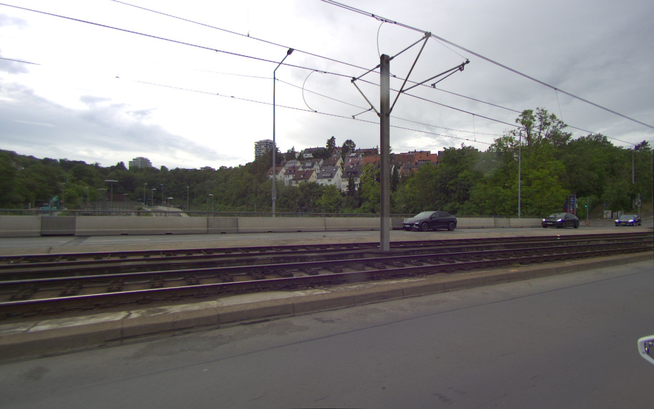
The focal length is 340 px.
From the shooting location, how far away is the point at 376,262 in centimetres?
911

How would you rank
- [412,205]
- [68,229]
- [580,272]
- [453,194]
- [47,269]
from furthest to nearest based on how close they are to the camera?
[412,205] > [453,194] > [68,229] > [580,272] > [47,269]

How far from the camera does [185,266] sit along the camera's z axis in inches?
316

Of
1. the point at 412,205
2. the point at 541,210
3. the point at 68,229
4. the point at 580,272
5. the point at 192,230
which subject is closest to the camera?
the point at 580,272

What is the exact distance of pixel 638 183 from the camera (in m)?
67.6

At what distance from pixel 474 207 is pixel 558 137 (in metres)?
37.9

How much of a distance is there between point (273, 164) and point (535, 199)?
35405 mm

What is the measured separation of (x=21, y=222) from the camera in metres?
14.9

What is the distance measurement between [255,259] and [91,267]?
140 inches

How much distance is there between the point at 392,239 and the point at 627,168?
80.9 meters

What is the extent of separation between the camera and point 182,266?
8.00m

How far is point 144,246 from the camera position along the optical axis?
10.8 m

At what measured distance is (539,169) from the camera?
4453cm

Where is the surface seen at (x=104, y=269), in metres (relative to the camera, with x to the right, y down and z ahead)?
(-4.86, 1.29, 7.22)

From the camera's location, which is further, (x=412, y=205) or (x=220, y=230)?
(x=412, y=205)

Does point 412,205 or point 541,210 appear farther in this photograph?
point 412,205

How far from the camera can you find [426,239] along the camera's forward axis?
48.5ft

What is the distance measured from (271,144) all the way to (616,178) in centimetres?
7122

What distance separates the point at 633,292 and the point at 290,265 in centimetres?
680

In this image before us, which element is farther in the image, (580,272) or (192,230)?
(192,230)

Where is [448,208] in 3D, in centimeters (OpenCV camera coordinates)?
(1931, 16, 5437)

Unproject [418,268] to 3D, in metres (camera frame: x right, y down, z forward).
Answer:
(2.15, 1.43, 8.08)

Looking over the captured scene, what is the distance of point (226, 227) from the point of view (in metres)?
19.5
